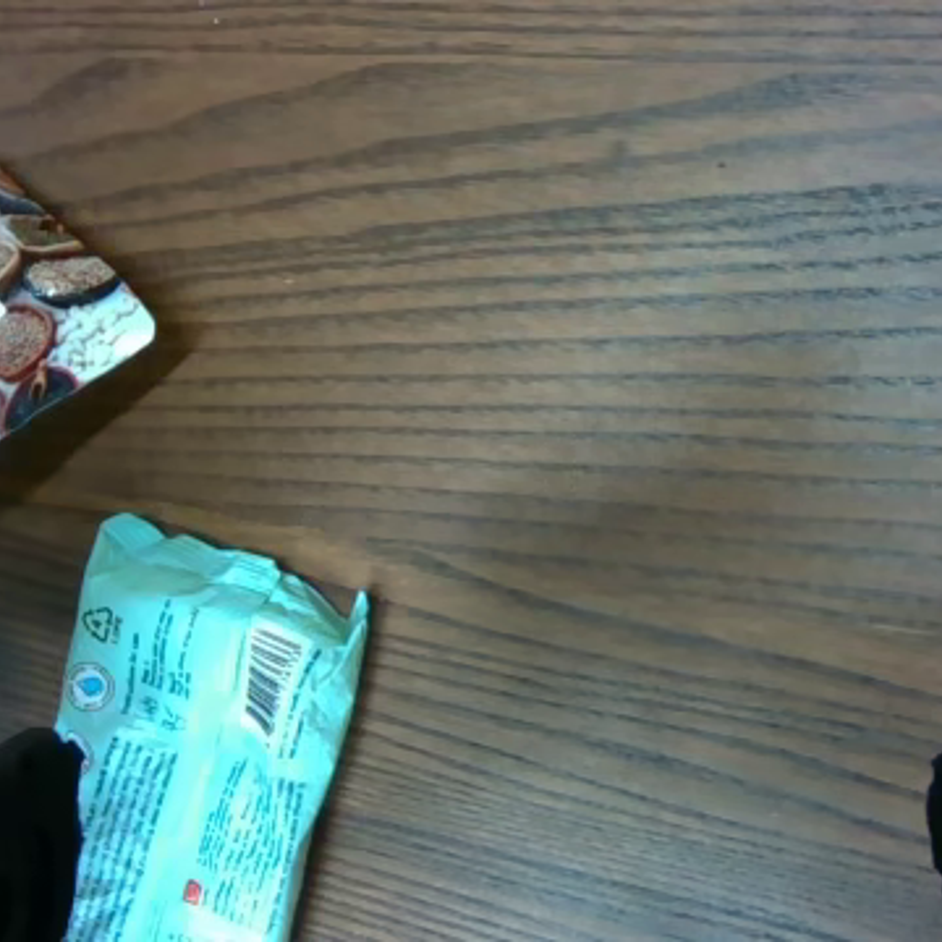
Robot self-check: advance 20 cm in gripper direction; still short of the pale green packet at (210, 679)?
No
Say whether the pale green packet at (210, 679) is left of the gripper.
Yes
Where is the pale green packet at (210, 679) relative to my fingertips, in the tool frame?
7.8 cm to the left, 6.3 cm down, 9.5 cm forward
